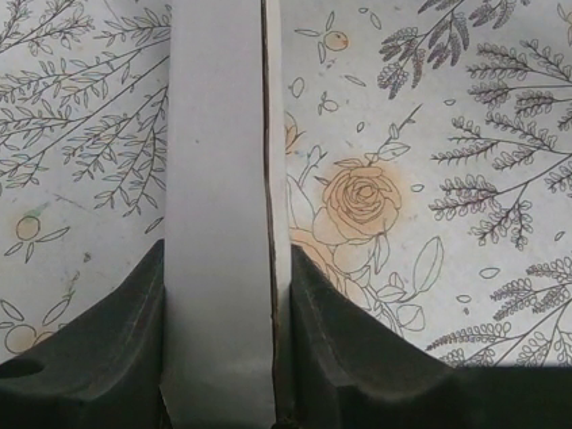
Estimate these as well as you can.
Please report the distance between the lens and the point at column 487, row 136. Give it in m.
That's 0.217 m.
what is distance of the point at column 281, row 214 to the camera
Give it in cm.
It's 11.6 cm away.
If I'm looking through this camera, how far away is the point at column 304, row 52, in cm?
The camera is 22.1 cm from the point at column 304, row 52.
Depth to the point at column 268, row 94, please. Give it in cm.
12.0 cm from the camera.
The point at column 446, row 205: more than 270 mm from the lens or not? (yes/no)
no
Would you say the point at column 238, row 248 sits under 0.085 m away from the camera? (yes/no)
no
